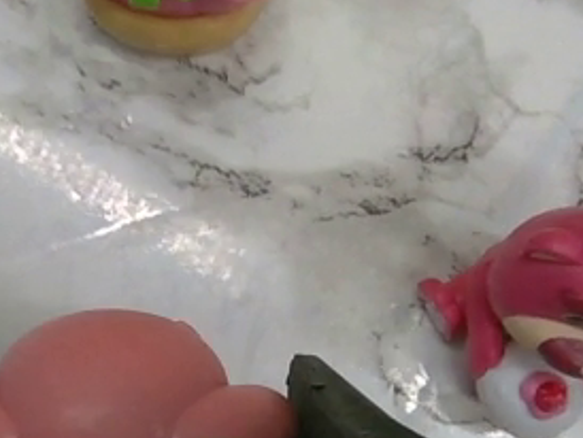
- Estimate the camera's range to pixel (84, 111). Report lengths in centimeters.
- 21.2 cm
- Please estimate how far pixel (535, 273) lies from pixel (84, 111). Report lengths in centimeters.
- 11.5 cm
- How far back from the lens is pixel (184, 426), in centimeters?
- 12.6 cm
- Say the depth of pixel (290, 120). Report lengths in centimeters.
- 21.7 cm
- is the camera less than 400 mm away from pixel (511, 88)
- yes
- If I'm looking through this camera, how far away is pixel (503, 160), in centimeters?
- 22.0 cm
